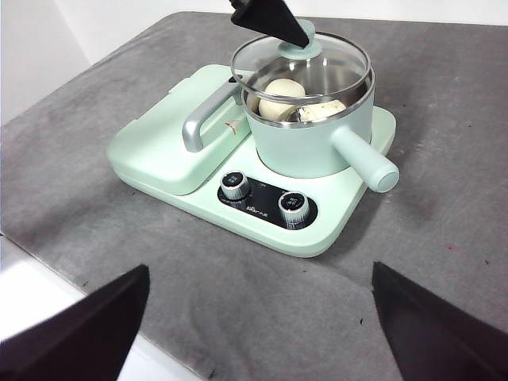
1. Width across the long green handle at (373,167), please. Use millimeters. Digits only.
27
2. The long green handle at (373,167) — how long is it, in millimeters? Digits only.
86
